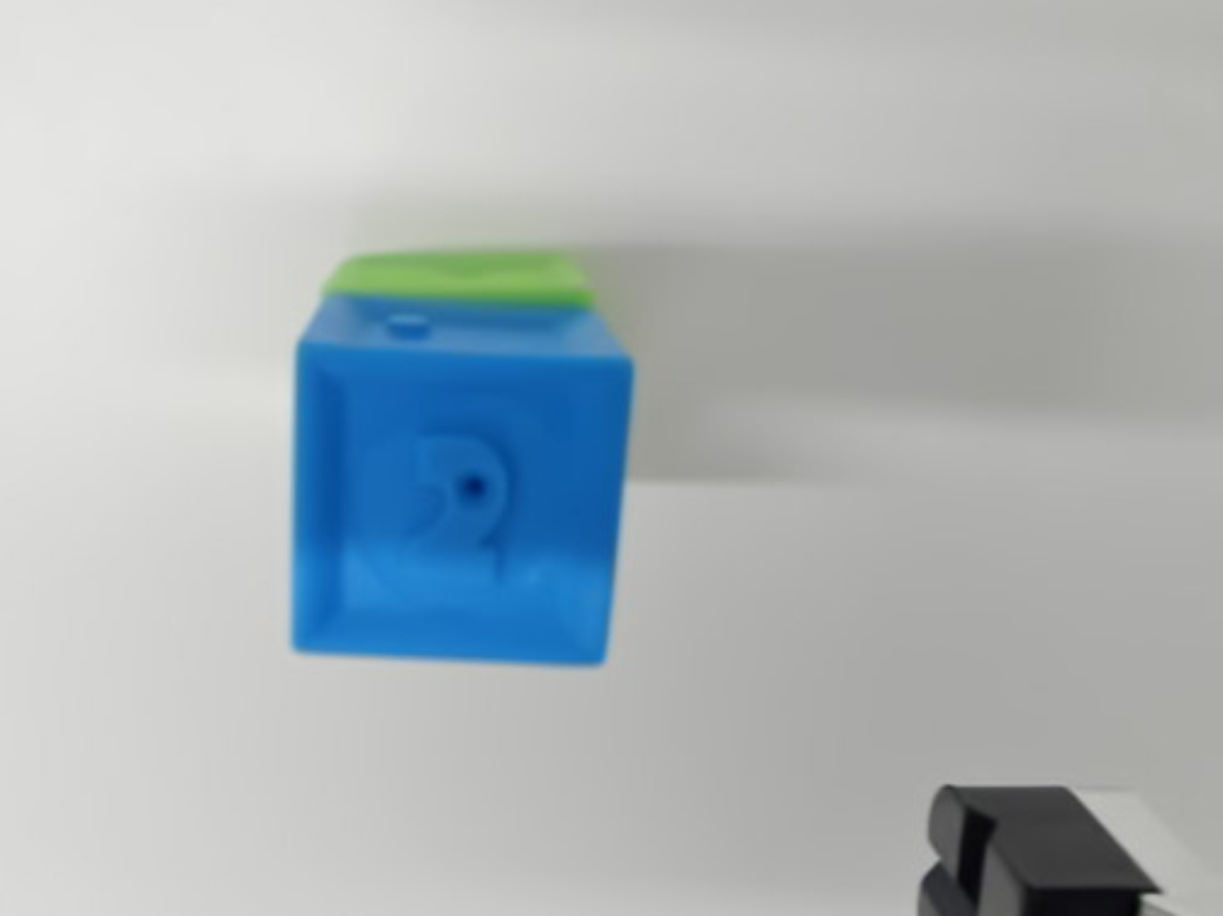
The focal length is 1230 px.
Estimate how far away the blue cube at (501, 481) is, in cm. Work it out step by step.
Physical span ≈ 5.3 cm
Edge pixels: (294, 471), (623, 487)
Span in the image = sqrt((623 - 294)^2 + (487 - 471)^2) = 329 px
Depth = focal length * physical span / span in the image = 1230 * 5.3 / 329 = 19.8 cm
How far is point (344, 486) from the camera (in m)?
0.201
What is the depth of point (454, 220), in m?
0.290
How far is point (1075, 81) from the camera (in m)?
0.280
